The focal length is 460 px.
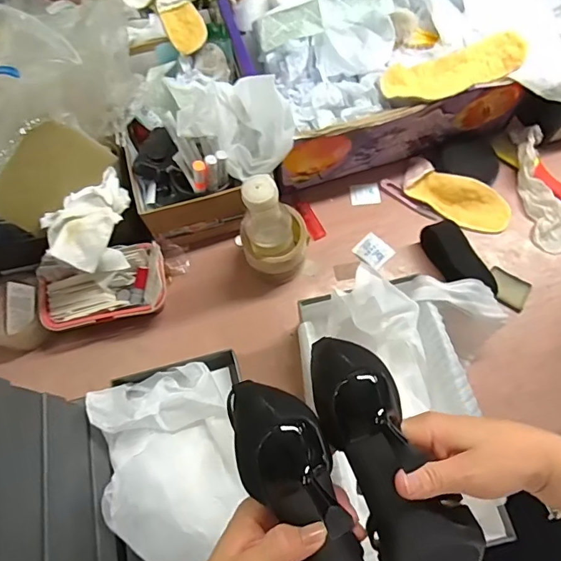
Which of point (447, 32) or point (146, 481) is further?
point (447, 32)

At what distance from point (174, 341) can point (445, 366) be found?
36.5cm

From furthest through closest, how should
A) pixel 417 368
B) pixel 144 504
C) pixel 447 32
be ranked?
pixel 447 32 > pixel 417 368 > pixel 144 504

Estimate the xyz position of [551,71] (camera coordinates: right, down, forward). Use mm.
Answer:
(351, -270, 582)

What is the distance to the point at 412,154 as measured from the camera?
71.3 centimetres

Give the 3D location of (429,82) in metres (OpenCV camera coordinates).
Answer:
(0.199, -0.263, 0.602)

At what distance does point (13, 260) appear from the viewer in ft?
2.099

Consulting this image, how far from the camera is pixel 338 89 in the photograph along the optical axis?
58.5cm

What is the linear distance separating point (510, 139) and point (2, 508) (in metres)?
0.773

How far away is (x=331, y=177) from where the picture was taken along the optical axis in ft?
2.316

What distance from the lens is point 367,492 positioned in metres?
0.319

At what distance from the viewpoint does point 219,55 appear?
0.689 m

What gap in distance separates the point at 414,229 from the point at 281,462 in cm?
48.8

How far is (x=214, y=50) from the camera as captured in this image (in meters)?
0.691

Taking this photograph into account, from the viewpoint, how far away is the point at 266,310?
2.161ft

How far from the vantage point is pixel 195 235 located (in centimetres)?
66.1

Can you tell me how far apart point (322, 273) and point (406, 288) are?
14.0 centimetres

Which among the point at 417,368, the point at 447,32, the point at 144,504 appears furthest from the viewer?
the point at 447,32

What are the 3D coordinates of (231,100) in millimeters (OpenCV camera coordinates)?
(-66, -244, 616)

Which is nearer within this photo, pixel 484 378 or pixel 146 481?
pixel 146 481

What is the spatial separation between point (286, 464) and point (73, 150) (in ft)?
1.610

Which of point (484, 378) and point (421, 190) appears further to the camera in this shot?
point (421, 190)

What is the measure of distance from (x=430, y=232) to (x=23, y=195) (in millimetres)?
536
